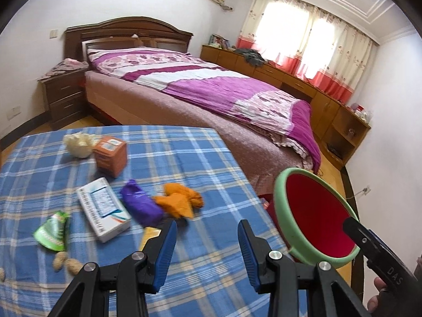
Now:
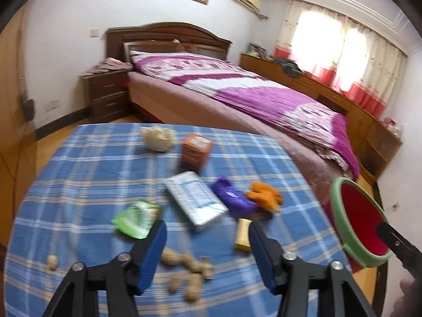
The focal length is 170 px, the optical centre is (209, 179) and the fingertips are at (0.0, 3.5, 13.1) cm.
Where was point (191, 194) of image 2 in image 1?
[98, 202]
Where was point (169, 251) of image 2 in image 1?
[75, 263]
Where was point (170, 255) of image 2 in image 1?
[75, 267]
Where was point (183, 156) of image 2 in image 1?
[97, 162]
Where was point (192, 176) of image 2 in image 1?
[103, 182]
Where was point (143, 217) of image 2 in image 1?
[56, 228]
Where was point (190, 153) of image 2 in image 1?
[101, 158]
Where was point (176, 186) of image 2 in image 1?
[85, 195]
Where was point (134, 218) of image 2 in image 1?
[50, 230]
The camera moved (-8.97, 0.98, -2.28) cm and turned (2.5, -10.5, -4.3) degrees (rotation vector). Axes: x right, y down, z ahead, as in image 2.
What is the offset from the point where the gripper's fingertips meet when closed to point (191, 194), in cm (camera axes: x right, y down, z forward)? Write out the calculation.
In image 1: (98, 202)
Lens distortion: too large to triangulate
Estimated depth ≈ 23.8 cm
Right of the camera = (x − centre x) × depth ÷ focal length = (191 − 209) × 23.8 ÷ 170 = -2.5 cm
Down from the camera = (y − centre y) × depth ÷ focal length = (194 − 179) × 23.8 ÷ 170 = 2.1 cm
From the fingertips = (right, down, depth) − fingertips = (-2.5, 2.1, 23.8) − (0.0, 3.5, 13.1) = (-2.5, -1.4, 10.7) cm
If I closed now, would that point be between the fingertips? no
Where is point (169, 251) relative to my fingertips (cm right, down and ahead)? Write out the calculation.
In image 1: (75, 263)
Lens distortion: too large to triangulate
Estimated depth ≈ 17.9 cm
Right of the camera ≈ -4.5 cm
Down from the camera ≈ 8.2 cm
From the fingertips = (right, down, depth) − fingertips = (-4.5, 8.2, 17.9) − (0.0, 3.5, 13.1) = (-4.5, 4.7, 4.8) cm
If I closed now, would that point be between the fingertips? no
